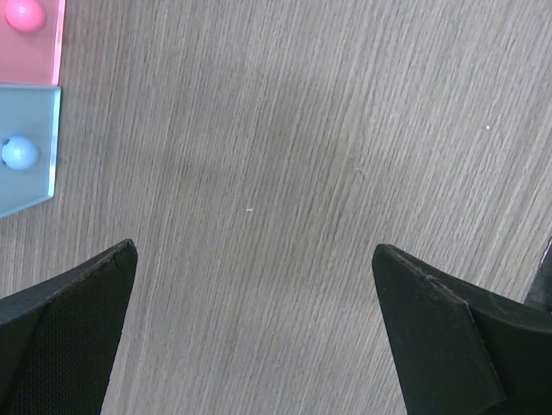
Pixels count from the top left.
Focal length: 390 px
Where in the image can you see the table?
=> (x=297, y=110)
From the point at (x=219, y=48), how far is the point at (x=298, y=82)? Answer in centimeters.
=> 5.0cm.
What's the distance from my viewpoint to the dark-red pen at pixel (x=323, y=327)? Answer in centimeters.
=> Not in view.
